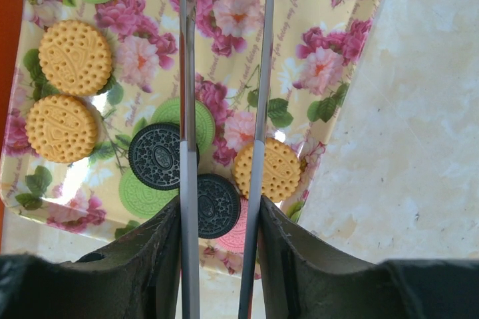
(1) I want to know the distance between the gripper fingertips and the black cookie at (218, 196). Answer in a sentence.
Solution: The Euclidean distance from the gripper fingertips to the black cookie at (218, 196) is 0.051 m.
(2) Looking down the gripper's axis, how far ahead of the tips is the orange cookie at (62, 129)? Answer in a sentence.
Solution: Counting only the direction the gripper points, the orange cookie at (62, 129) is ahead of the jaw tips by 0.064 m.
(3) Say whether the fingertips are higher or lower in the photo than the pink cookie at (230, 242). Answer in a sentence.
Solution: In the photo, the fingertips appear higher than the pink cookie at (230, 242).
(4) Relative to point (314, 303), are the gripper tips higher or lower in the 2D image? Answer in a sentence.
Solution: The gripper tips are higher in the 2D image.
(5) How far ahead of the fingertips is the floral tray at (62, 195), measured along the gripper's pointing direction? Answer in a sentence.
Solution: The approach-axis offset between the TCP and the floral tray is 0.042 m.
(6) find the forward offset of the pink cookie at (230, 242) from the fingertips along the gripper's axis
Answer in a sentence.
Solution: Looking down the gripper's axis, the fingertips are behind the pink cookie at (230, 242) by 0.017 m.
